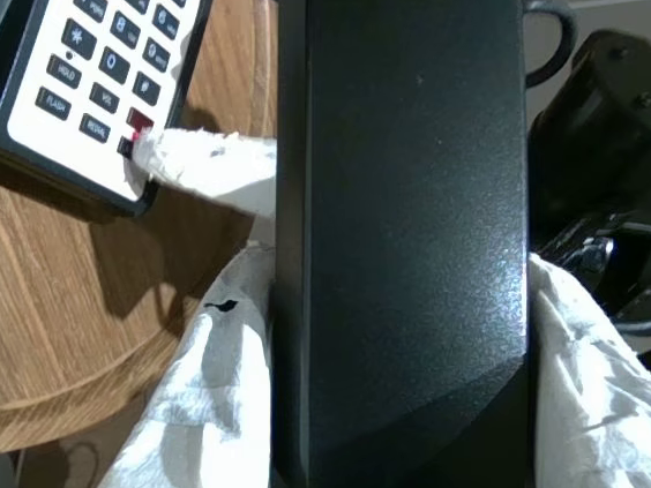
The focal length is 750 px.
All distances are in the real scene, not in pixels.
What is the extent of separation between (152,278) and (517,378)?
1.076 ft

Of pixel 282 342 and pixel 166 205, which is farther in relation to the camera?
pixel 166 205

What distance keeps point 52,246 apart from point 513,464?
0.287 meters

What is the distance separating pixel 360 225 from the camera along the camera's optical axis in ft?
0.296

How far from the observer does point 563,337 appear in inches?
3.48

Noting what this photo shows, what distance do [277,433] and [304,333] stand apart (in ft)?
0.044

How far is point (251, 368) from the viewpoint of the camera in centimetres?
8.4

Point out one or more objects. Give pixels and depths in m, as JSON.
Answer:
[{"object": "phone handset", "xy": [405, 173], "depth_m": 0.092}]

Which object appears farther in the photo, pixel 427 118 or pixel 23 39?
pixel 23 39

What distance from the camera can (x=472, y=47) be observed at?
0.095 m

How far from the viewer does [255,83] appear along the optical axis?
484mm

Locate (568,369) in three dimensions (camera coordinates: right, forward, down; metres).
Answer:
(0.028, 0.084, 0.014)

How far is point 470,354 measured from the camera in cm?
9.0

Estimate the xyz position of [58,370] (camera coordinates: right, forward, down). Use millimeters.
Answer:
(-119, 333, 57)

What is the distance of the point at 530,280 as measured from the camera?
9.9cm

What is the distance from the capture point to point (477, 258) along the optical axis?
0.298ft

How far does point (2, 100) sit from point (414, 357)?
228mm

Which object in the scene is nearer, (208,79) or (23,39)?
(23,39)
